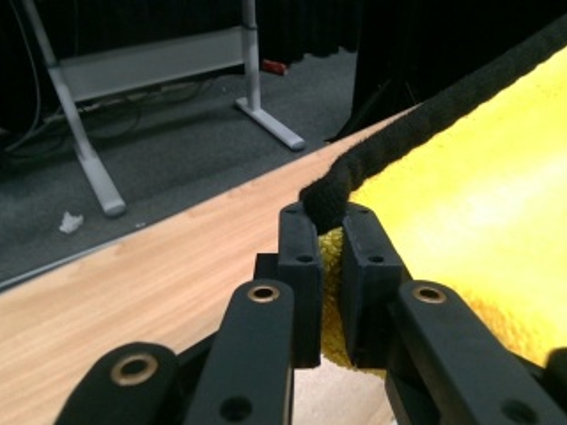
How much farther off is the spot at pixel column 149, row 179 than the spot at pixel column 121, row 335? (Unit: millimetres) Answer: roughly 1133 millimeters
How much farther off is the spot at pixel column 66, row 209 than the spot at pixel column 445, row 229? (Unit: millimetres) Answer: roughly 1179 millimeters
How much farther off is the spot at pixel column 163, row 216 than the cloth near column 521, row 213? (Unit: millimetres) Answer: roughly 1150 millimeters
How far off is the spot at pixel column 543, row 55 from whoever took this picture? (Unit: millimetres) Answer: roughly 133 millimeters
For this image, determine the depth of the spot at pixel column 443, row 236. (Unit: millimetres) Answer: roughly 115 millimeters
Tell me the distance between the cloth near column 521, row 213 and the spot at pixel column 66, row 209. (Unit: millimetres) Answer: roughly 1424 millimeters
